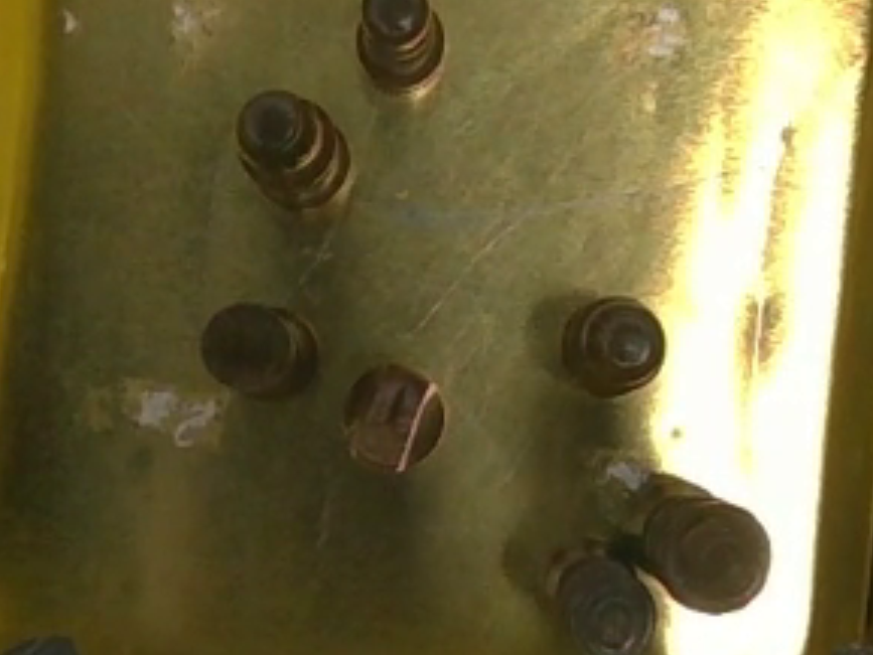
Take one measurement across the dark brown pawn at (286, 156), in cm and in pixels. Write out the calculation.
Physical span ≈ 1.6 cm
Edges: (258, 185), (328, 115)
Span in pixels = √((328 - 258)² + (185 - 115)²) = 99 px
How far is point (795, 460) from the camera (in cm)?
22.8
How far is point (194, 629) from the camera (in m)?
0.229
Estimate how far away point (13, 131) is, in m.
0.222
